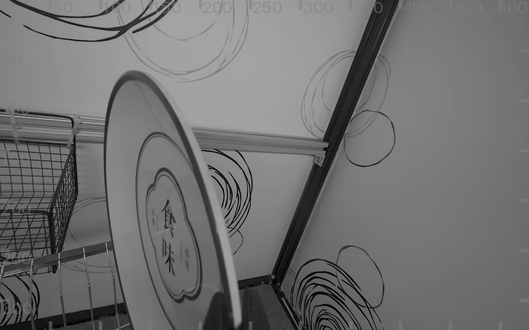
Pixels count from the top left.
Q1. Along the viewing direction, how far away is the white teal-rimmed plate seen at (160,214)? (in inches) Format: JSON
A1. {"estimate_in": 6.0}

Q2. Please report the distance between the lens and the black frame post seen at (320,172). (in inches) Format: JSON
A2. {"estimate_in": 24.4}

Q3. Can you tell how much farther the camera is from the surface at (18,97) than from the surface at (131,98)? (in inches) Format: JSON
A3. {"estimate_in": 6.2}

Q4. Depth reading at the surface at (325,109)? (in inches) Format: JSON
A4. {"estimate_in": 22.4}

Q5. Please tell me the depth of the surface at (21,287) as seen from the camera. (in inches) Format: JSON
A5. {"estimate_in": 16.3}

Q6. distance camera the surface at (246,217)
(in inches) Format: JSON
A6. {"estimate_in": 24.0}

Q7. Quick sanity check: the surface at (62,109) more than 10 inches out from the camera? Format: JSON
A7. {"estimate": true}

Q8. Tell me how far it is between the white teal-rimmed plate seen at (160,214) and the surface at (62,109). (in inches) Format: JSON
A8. {"estimate_in": 12.3}

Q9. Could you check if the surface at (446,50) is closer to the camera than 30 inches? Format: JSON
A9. {"estimate": true}

